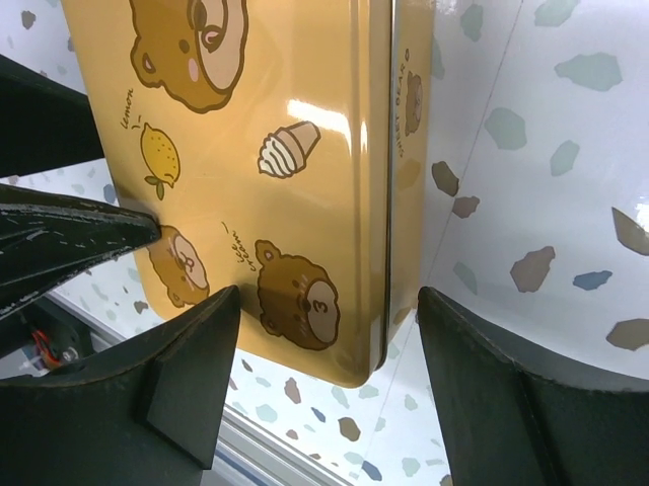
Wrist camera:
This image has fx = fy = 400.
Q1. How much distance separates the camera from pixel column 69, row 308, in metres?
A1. The depth is 0.357 metres.

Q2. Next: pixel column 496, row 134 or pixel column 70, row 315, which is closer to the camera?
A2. Pixel column 496, row 134 is the nearer one.

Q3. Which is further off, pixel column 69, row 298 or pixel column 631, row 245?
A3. Pixel column 69, row 298 lies farther out.

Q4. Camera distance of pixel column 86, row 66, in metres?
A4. About 0.139 metres from the camera.

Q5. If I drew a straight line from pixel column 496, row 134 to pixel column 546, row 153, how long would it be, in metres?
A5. About 0.017 metres, straight-line.

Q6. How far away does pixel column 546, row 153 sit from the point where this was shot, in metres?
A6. Approximately 0.128 metres.

